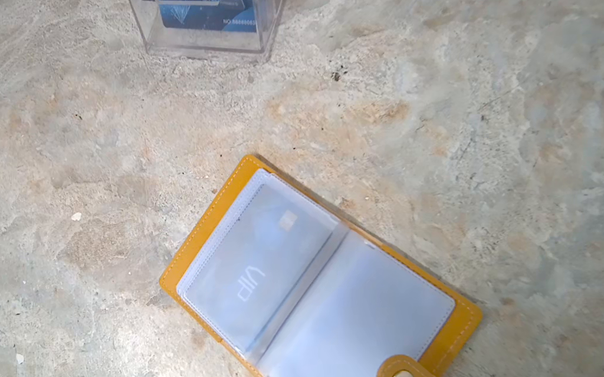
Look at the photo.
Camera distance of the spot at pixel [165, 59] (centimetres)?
31.4 centimetres

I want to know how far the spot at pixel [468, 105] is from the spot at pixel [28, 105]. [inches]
13.8 inches

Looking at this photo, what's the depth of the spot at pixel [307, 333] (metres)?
0.233 metres

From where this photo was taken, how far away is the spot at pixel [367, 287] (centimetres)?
23.7 centimetres

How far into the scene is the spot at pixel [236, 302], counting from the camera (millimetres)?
240 millimetres

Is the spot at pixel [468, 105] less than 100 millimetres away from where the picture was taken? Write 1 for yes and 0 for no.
0

